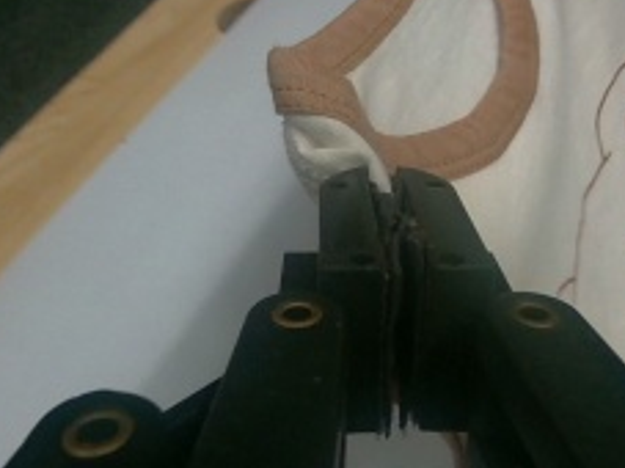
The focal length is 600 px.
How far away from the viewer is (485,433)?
7.5cm

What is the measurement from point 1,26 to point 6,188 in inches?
54.11

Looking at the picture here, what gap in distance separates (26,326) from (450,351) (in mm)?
300

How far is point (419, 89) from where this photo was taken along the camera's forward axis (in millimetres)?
165

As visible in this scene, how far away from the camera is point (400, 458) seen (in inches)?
10.33

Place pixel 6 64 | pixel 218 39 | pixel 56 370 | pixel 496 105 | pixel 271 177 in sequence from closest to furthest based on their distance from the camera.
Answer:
pixel 496 105 → pixel 56 370 → pixel 271 177 → pixel 218 39 → pixel 6 64

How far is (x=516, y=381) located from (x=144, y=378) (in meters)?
0.26

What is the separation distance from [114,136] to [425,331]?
0.38 meters

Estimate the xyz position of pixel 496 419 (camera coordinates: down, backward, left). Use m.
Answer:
(0.022, -0.070, -0.022)

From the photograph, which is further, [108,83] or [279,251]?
[108,83]

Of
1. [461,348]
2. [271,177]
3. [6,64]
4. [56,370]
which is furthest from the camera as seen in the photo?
[6,64]

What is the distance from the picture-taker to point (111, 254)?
340mm

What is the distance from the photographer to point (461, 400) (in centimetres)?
8.3

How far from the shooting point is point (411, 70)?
16.6 centimetres

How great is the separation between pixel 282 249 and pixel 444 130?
175 mm

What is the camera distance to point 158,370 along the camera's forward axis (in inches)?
11.84

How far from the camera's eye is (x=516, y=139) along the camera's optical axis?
16.6 centimetres

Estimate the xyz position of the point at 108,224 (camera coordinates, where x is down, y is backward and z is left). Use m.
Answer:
(-0.006, -0.351, 0.119)

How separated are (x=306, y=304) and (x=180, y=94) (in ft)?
1.15

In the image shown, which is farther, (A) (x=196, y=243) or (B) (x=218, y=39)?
(B) (x=218, y=39)

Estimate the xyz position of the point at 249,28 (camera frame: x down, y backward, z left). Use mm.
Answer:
(-148, -425, 45)

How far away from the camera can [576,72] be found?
17.9 centimetres
